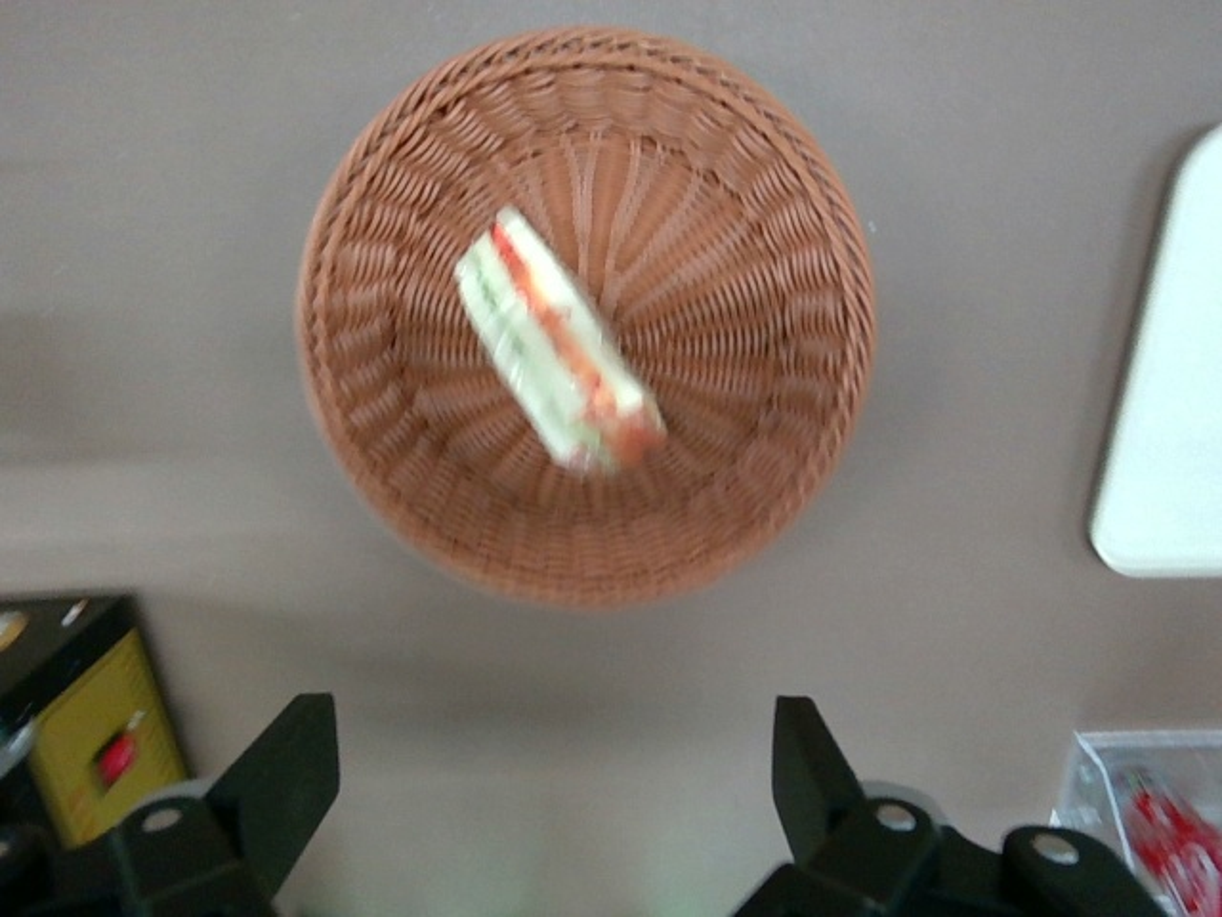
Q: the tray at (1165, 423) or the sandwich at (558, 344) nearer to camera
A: the sandwich
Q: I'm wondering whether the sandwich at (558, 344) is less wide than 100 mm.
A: yes
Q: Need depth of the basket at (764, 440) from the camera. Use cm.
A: 42.6 cm
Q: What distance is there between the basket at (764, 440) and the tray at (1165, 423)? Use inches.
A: 9.7 in
